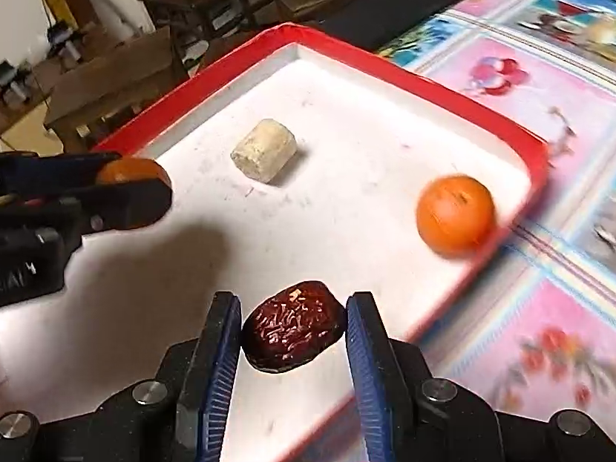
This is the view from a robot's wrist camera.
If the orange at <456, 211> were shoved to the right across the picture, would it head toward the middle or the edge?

the edge

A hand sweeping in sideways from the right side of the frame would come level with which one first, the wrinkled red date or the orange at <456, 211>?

the orange

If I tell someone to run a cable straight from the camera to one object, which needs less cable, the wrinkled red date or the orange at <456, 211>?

the wrinkled red date

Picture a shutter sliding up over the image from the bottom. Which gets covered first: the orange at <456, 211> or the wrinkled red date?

the wrinkled red date

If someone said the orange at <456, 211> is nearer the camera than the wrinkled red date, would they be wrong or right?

wrong

